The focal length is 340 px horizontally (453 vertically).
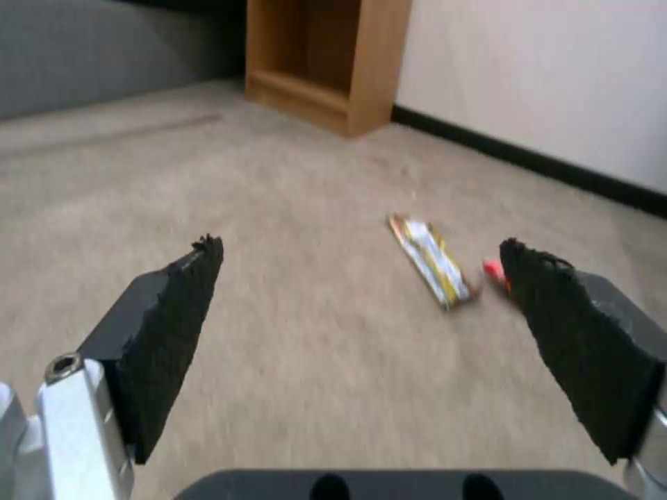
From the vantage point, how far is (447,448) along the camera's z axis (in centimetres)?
30.7

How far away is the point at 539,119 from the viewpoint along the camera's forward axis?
101.8 cm

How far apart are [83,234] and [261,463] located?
0.36 metres

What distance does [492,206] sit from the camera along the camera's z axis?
78.1 cm

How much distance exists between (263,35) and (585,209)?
40.58 inches

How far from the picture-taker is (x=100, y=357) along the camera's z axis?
0.232 feet

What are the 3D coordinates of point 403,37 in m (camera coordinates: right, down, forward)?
(0.238, -0.539, 1.138)

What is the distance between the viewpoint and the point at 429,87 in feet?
3.82

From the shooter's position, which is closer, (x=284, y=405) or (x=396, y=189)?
(x=284, y=405)

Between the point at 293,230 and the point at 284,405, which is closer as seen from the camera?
the point at 284,405

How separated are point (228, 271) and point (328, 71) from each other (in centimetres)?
102.5

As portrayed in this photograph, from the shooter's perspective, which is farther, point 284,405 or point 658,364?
point 284,405

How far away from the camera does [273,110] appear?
1.10 m

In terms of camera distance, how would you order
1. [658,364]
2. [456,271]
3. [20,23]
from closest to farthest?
[658,364]
[456,271]
[20,23]

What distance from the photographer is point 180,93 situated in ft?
3.47

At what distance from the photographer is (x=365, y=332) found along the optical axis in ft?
1.32

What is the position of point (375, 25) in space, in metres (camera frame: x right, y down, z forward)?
(0.120, -0.475, 0.946)

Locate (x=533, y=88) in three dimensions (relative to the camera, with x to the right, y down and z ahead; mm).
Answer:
(601, -364, 1005)

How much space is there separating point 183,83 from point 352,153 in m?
0.63

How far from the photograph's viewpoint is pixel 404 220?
0.63 m

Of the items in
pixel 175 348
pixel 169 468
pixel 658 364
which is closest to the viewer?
pixel 658 364

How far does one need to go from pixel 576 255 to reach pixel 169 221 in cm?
74.9

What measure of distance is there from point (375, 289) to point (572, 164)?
878mm
